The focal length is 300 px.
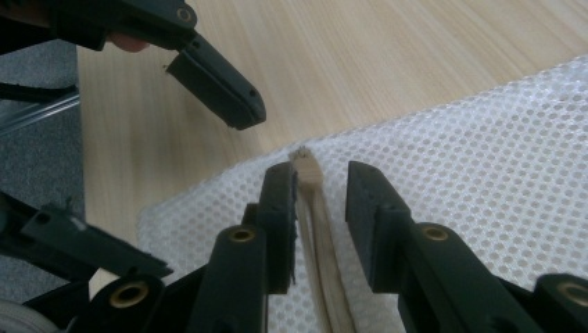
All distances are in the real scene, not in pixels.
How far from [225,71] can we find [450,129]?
0.331 feet

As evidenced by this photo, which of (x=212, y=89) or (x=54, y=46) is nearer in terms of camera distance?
(x=212, y=89)

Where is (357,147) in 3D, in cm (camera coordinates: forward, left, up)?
(13.9, -2.9, 0.9)

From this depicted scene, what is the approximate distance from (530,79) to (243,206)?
14.2cm

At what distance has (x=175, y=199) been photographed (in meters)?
0.143

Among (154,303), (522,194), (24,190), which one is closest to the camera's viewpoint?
(154,303)

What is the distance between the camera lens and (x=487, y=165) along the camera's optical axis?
0.126 meters

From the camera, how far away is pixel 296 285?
118mm

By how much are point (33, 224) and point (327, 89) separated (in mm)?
129

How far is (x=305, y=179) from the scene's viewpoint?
11.5 cm

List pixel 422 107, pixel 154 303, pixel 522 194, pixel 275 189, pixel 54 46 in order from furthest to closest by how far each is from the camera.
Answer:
pixel 54 46 → pixel 422 107 → pixel 522 194 → pixel 275 189 → pixel 154 303

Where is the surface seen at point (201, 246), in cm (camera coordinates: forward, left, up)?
(12.2, 3.7, -3.2)

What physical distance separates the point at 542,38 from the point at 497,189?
0.086 meters

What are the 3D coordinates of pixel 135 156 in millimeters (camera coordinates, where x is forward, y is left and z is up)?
(161, 85, 5)

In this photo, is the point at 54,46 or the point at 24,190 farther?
the point at 54,46

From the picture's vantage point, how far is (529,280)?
107mm

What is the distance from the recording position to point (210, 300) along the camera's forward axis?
4.9 centimetres

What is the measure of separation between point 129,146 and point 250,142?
6.9cm

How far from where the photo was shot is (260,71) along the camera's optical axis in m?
0.169

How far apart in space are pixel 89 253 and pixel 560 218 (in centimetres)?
16.1

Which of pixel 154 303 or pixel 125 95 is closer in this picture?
pixel 154 303

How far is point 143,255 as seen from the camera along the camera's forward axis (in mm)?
93

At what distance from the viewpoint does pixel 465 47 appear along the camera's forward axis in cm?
15.2
